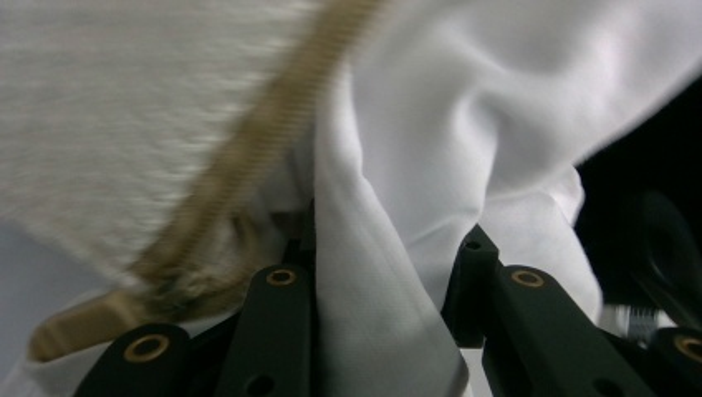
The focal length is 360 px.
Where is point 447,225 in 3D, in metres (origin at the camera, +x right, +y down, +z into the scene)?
(0.022, 0.006, 0.084)

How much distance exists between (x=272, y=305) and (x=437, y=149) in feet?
0.165

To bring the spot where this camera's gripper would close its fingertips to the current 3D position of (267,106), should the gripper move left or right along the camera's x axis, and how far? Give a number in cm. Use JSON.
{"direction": "left", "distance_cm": 3.0}

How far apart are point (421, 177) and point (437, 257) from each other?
0.019 metres

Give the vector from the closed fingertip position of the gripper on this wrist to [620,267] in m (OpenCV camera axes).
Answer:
(0.217, 0.050, 0.187)

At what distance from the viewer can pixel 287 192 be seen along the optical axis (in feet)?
0.332

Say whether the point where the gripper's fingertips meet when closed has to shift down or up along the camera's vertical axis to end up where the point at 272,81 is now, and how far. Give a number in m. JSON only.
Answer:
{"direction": "up", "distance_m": 0.036}

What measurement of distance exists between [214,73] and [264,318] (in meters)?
0.059

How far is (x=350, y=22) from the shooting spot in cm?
8.6

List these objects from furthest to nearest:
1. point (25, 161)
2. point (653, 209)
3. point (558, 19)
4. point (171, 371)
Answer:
point (653, 209)
point (558, 19)
point (25, 161)
point (171, 371)

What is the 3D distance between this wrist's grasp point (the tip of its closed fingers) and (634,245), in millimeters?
283

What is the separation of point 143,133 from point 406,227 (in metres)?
0.066

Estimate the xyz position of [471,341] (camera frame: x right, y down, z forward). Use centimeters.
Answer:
(2.7, 3.3, 8.2)

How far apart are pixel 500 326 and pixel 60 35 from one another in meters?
0.112

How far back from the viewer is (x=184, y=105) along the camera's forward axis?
3.36 inches

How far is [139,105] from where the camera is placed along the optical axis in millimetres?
84

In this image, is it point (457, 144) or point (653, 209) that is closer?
point (457, 144)

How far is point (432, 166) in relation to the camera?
0.085 meters

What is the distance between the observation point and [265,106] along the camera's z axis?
0.088 meters

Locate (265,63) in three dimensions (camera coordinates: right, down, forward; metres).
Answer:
(-0.020, -0.032, 0.086)

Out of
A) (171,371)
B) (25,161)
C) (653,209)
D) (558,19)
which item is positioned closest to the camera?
(171,371)

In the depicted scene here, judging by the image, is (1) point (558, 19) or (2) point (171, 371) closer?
(2) point (171, 371)

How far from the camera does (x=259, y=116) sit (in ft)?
0.290

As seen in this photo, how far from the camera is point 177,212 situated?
0.088 meters

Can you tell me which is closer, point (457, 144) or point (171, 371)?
point (171, 371)

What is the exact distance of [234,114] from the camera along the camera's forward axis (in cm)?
8.8

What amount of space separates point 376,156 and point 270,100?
29 mm
